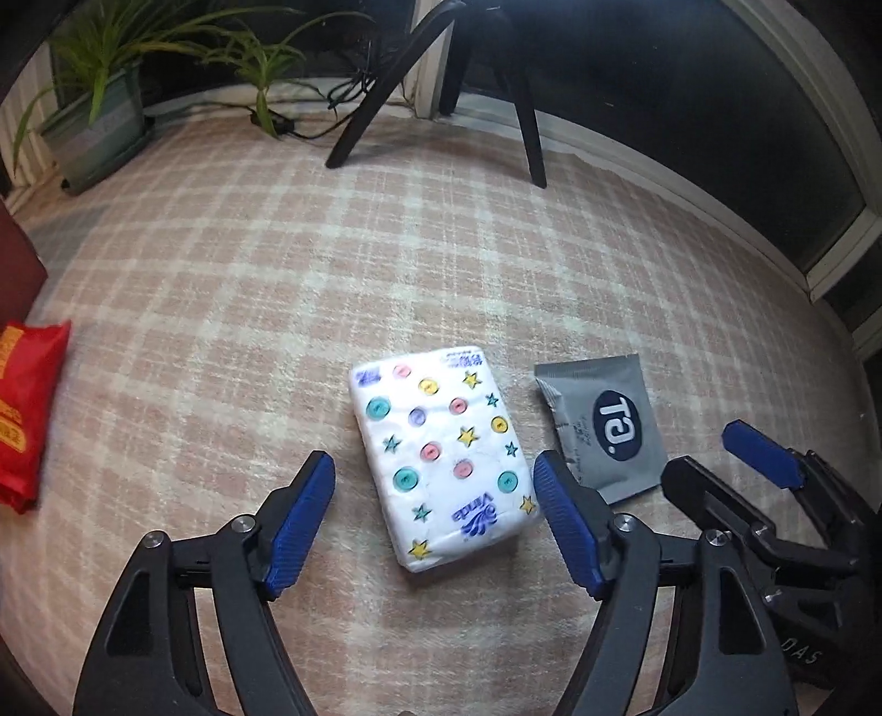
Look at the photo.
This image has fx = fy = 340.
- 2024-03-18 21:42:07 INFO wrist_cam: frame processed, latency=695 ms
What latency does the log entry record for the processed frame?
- The log entry records a latency of 695 ms.
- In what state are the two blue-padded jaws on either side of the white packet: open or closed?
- Open
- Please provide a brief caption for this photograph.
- Gripper over packets on checked fabric
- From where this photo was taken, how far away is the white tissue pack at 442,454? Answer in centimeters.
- About 10.7 centimetres from the camera.
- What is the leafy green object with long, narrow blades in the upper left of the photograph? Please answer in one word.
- Plant
